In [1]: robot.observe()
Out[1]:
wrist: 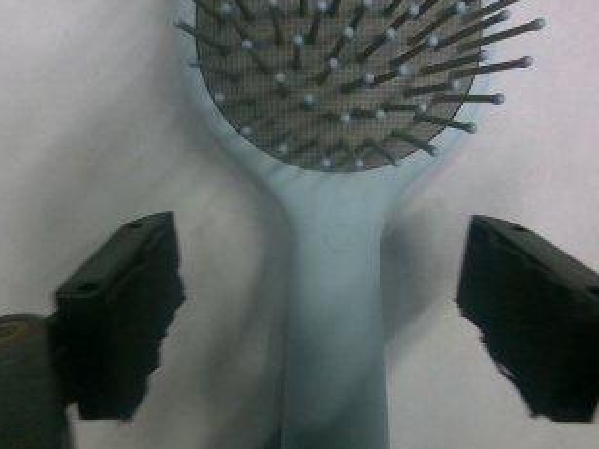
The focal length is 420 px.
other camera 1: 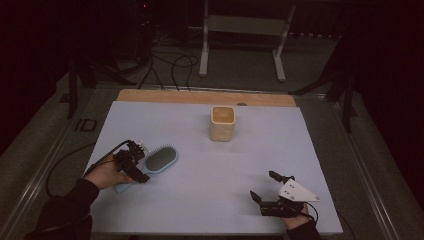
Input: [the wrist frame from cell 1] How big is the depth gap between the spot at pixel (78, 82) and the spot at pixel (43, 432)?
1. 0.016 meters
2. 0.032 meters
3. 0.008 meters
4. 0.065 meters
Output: 4.
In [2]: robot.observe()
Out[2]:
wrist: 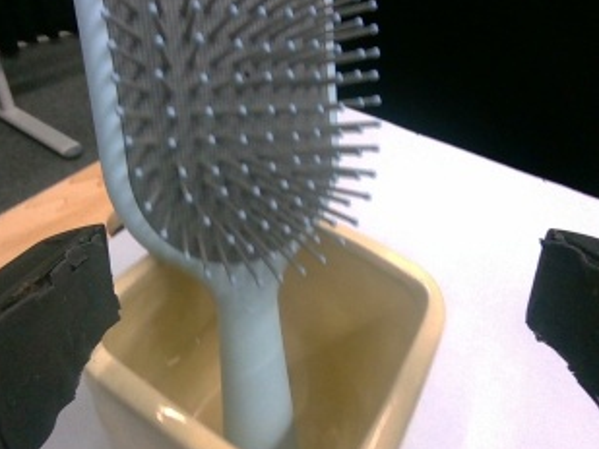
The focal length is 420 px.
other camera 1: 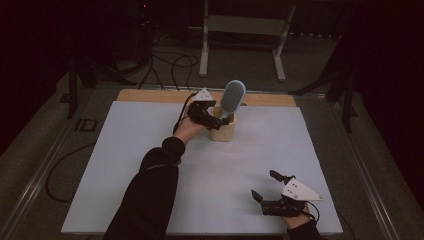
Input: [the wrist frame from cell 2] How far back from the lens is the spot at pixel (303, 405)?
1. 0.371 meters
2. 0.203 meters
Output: 2.
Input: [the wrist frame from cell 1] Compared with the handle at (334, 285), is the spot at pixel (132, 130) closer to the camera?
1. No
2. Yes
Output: 1.
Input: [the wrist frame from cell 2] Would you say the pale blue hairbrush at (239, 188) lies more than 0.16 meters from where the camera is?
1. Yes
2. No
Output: 2.
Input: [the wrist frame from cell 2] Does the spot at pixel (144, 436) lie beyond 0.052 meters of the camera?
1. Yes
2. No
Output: 1.
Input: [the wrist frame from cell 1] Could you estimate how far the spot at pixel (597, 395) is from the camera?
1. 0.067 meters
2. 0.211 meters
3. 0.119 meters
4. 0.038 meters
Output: 1.
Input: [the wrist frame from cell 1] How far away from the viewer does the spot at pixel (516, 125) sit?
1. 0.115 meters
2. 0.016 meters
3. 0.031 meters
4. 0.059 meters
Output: 1.
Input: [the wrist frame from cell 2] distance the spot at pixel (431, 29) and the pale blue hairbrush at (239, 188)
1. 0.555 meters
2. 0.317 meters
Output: 1.
